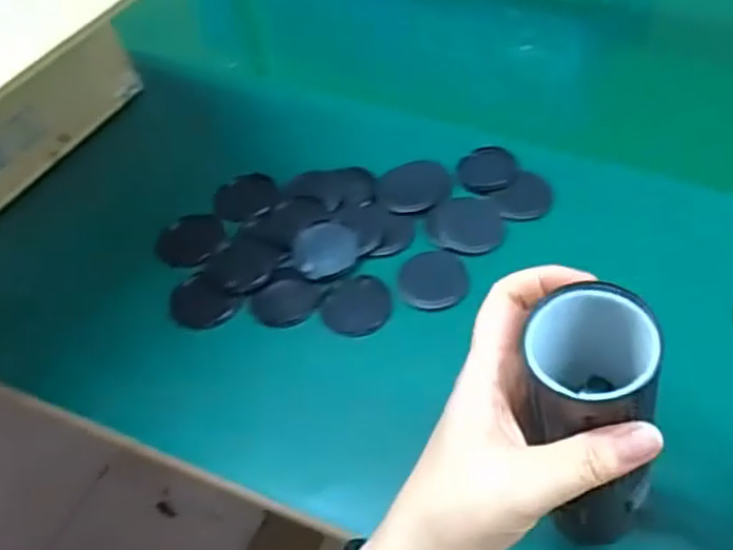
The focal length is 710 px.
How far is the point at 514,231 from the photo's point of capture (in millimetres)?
535

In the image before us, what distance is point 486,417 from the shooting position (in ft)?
0.938

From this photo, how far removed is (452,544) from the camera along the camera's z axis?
27.8cm

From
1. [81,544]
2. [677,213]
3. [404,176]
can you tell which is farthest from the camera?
[81,544]

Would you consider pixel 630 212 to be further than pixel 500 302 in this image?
Yes

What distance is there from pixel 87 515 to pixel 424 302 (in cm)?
93.2

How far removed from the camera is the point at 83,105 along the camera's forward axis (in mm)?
669

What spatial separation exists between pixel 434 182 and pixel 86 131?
1.056 feet

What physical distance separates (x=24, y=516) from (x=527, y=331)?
1.189 meters

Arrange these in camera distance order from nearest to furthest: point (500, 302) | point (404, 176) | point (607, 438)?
point (607, 438) < point (500, 302) < point (404, 176)

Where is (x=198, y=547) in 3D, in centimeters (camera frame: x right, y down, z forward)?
(-25.6, 42.9, 122.0)

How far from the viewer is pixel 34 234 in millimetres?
608

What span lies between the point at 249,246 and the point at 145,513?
0.834 meters

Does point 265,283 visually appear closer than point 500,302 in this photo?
No

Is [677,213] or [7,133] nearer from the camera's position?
[677,213]

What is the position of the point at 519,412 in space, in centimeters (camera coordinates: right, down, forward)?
(6.5, 5.7, 29.5)

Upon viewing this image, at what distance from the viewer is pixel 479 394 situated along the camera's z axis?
290 mm

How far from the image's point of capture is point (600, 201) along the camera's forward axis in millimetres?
537

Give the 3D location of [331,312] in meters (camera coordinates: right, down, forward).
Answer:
(-0.022, 0.026, 0.524)

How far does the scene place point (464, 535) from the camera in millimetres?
274

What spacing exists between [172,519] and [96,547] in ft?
0.370

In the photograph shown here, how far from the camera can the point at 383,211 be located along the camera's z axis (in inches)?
22.12

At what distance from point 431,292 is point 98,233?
0.273 metres
